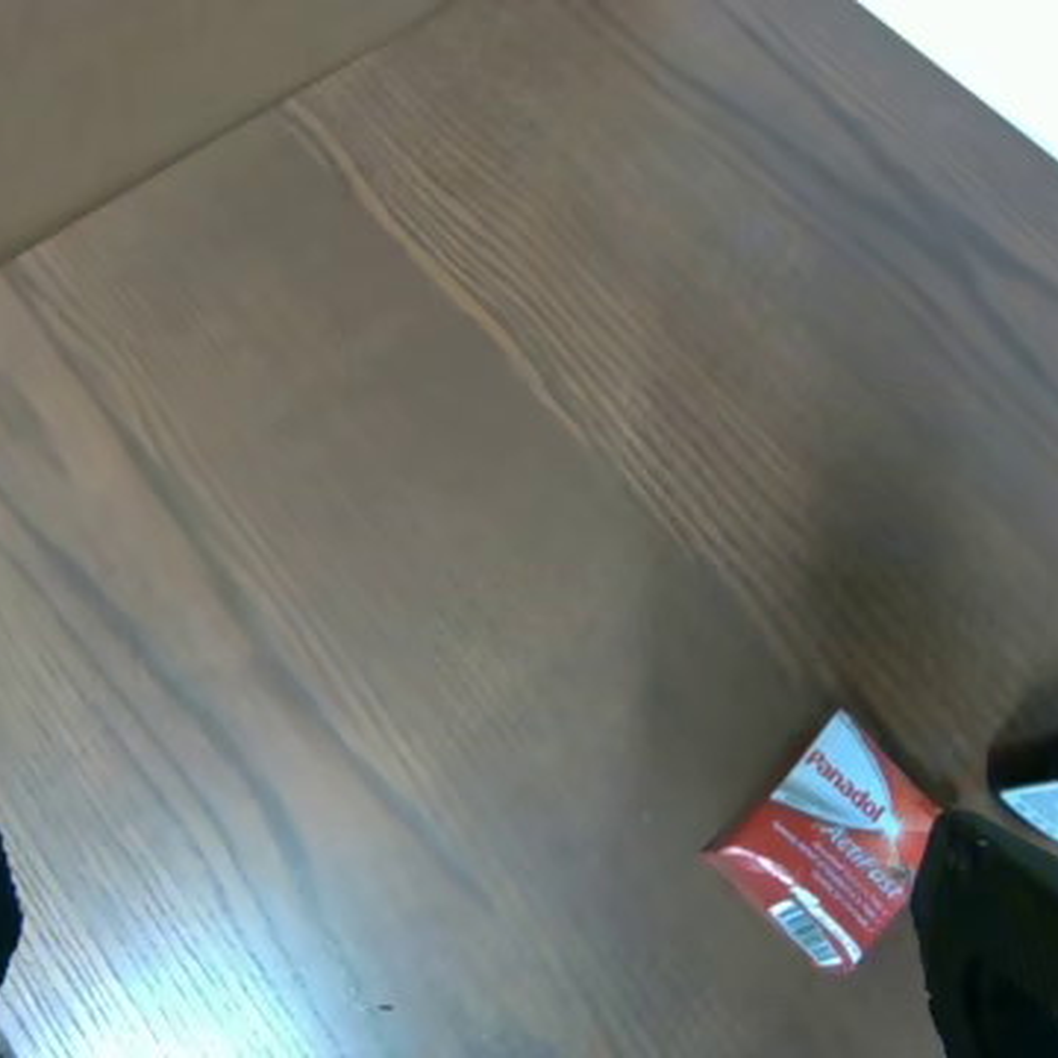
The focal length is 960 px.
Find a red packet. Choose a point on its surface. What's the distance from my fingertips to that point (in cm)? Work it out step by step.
Where the fingertips would meet: at (432, 868), depth: about 9.5 cm
Red packet: at (824, 853), depth: about 39.7 cm
Ahead = object depth - fingertip depth = 39.7 - 9.5 = 30.2 cm
Right of the fingertips: about 16.1 cm
Down from the fingertips: about 10.1 cm
Total distance = sqrt(ahead^2 + right^2 + down^2) = sqrt(30.2^2 + 16.1^2 + 10.1^2) = 35.7 cm
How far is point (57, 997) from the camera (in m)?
0.411
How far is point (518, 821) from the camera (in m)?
0.437
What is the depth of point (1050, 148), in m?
0.573
